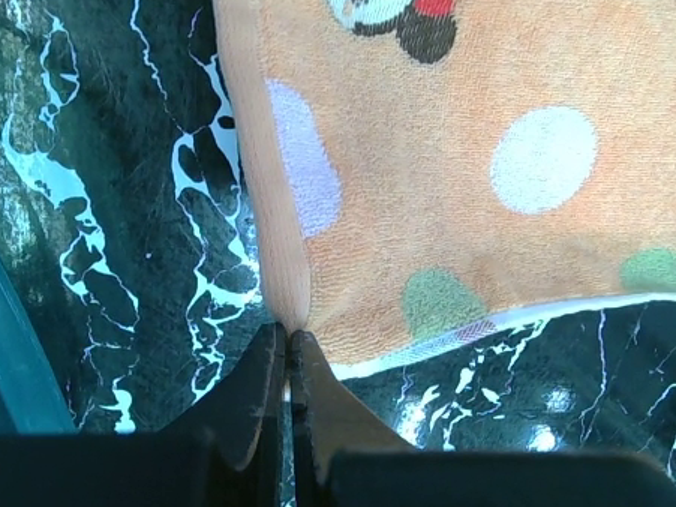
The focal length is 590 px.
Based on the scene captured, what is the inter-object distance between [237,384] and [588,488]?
0.08 meters

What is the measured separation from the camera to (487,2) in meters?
0.21

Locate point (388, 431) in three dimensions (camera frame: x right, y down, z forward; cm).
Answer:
(0.7, 2.5, 8.1)

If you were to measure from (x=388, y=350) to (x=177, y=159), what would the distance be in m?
0.11

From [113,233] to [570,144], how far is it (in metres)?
0.18

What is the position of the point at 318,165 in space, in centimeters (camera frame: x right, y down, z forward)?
(-0.7, -3.2, 21.4)

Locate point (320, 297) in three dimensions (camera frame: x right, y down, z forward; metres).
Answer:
(-0.007, 0.017, 0.218)

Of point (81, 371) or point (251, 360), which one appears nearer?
point (251, 360)

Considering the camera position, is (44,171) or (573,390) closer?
(44,171)

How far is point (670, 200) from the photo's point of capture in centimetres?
26.2

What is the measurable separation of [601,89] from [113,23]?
18.1 centimetres

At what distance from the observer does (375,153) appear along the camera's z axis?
0.22 meters

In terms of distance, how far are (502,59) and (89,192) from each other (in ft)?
0.51

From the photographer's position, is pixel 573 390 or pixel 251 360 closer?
pixel 251 360

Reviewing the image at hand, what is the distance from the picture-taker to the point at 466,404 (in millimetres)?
291

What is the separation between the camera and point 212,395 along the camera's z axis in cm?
9.8

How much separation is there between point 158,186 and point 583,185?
0.17 meters

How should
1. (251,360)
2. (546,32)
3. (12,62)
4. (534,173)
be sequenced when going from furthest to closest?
(534,173) > (546,32) > (12,62) > (251,360)

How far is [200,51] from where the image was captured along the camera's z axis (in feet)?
0.62

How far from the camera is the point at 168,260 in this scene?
217 millimetres

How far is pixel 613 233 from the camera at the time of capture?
0.855 feet

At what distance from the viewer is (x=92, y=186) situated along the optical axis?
7.80 inches

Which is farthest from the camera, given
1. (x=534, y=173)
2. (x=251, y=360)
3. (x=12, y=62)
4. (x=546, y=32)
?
(x=534, y=173)
